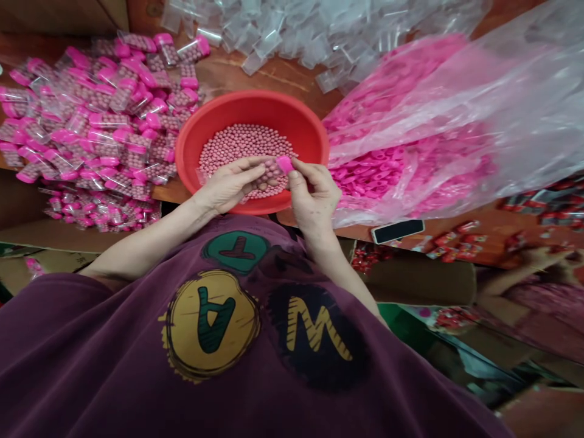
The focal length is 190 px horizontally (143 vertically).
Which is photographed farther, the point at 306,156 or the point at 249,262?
the point at 306,156

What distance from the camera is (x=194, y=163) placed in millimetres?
424

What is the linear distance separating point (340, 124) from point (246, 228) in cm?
40.2

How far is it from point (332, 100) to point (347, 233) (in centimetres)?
50.8

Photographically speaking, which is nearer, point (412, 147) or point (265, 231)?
point (265, 231)

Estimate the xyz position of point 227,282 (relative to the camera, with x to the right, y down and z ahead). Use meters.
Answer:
(-0.059, 0.078, 0.170)

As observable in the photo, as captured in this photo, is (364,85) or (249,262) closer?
(249,262)

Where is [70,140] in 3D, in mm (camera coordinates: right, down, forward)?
(-436, -215, 265)

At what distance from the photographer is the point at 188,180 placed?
0.369 meters

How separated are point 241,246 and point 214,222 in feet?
0.495

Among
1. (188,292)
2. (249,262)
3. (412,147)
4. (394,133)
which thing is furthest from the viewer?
(412,147)

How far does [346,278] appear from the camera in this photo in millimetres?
328

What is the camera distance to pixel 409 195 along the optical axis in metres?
0.625

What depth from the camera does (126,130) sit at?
296 mm

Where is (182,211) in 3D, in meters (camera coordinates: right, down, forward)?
(-0.157, -0.014, 0.247)

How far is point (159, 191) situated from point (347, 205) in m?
0.548

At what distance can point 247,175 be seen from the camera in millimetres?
269

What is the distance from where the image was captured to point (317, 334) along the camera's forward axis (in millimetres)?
170

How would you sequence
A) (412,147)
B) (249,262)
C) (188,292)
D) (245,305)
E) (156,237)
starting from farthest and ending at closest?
(412,147) → (156,237) → (249,262) → (245,305) → (188,292)

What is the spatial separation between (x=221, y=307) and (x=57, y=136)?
1.767 feet

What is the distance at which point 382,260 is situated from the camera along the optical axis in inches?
51.76

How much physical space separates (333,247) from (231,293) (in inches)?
7.35

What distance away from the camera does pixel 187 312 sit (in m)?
0.125
